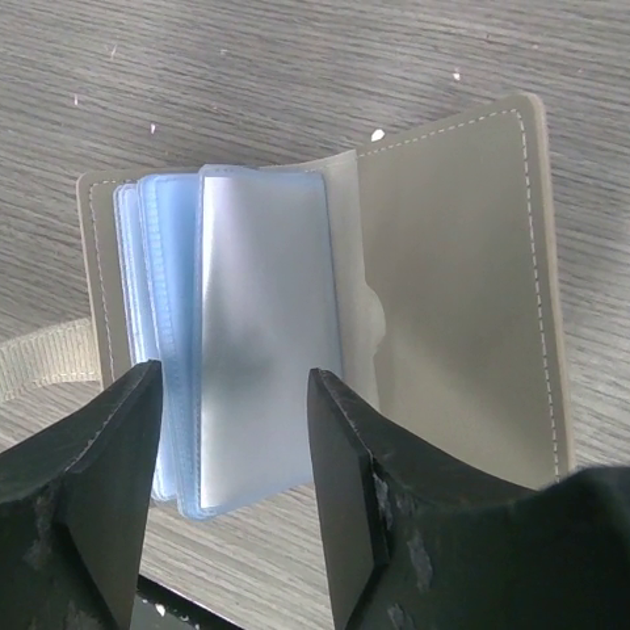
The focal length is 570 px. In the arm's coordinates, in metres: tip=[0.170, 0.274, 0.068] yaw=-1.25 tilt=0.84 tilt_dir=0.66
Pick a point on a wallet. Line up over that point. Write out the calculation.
Wallet: pixel (362, 268)
Going straight down, the gripper lands at: (229, 381)
Gap right in the picture ~ 0.029 m
Gap up in the picture ~ 0.029 m
Picture right, in the arm's axes = (cos(yaw), sin(yaw)) = (cos(-1.25), sin(-1.25)) = (0.315, -0.949)
Picture up, in the arm's axes = (-sin(yaw), cos(yaw)) = (0.949, 0.315)
Move = gap right * picture right + gap up * picture up = 0.029 * (0.315, -0.949) + 0.029 * (0.949, 0.315) = (0.037, -0.018) m
New position = tip + move = (0.170, 0.274) + (0.037, -0.018) = (0.207, 0.256) m
Distance to move = sqrt(0.037**2 + (-0.018)**2) = 0.041 m
Lined up before the move (within 0.02 m)? 0.041 >= 0.02, so no
